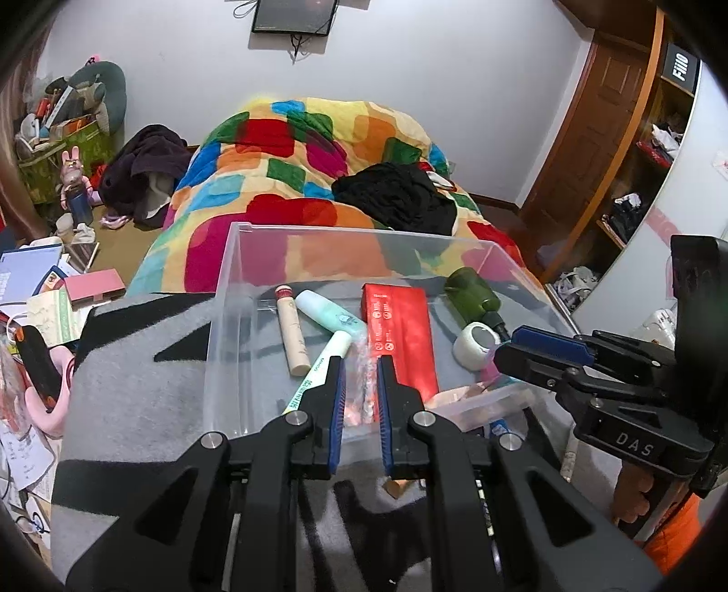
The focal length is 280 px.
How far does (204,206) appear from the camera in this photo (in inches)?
17.74

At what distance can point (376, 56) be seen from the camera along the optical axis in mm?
1143

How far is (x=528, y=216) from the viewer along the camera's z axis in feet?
6.792

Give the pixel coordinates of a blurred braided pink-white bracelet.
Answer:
[362,382]

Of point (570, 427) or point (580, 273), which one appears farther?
point (580, 273)

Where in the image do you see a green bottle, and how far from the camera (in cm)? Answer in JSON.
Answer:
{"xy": [473, 296], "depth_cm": 25.5}

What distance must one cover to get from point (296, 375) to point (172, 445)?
0.101 meters

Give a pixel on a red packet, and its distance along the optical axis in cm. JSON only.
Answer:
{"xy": [401, 328], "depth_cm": 21.9}

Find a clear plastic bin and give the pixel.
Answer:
(237, 255)

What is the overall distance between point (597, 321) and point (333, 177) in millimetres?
1363

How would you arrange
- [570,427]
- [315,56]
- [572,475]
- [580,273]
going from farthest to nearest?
1. [580,273]
2. [315,56]
3. [570,427]
4. [572,475]

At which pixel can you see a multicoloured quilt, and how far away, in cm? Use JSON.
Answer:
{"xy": [319, 150], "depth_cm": 67.4}

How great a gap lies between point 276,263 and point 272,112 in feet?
2.152

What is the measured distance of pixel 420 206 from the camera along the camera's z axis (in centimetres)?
67.0

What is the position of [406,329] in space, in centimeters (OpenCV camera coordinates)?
(3.3, 2.9, 21.9)

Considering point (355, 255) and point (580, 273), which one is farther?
point (580, 273)

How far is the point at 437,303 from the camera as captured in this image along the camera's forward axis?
11.30 inches

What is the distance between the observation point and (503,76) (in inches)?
50.73

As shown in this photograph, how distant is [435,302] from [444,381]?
97mm

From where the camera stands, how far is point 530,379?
0.123 metres

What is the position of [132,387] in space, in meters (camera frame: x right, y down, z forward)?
(-0.162, 0.065, 0.136)

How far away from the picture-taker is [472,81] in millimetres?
1319
